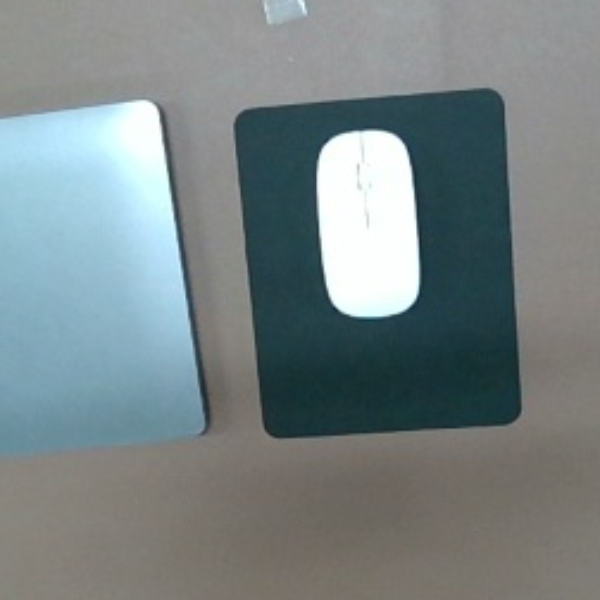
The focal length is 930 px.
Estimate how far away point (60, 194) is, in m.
0.563
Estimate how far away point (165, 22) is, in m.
0.555
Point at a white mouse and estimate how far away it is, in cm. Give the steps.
Pixel: (365, 179)
Edge pixels: (361, 132), (373, 317)
Size in pixels = sqrt((373 - 361)^2 + (317 - 132)^2) = 185 px
Physical size: about 11.4 cm
Distance = focal length * physical size / size in pixels = 930 * 11.4 / 185 = 57.3 cm
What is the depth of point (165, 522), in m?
0.604
